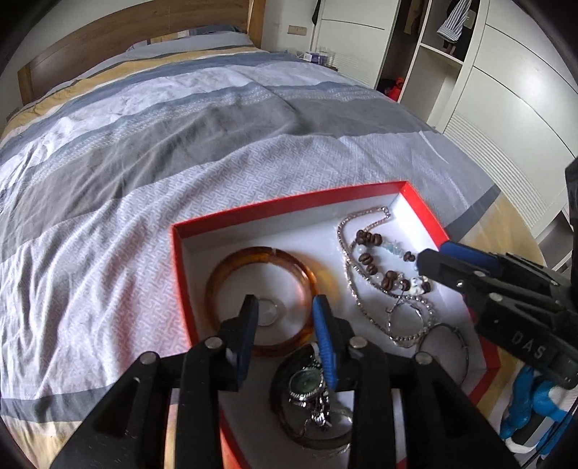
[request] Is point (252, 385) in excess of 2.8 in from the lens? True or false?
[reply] true
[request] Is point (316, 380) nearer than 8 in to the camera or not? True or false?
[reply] true
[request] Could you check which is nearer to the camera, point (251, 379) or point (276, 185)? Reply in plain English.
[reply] Looking at point (251, 379) and point (276, 185), what sits nearer the lens is point (251, 379).
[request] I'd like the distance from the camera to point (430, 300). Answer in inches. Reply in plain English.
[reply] Seen from the camera, point (430, 300) lies at a depth of 6.4 in.
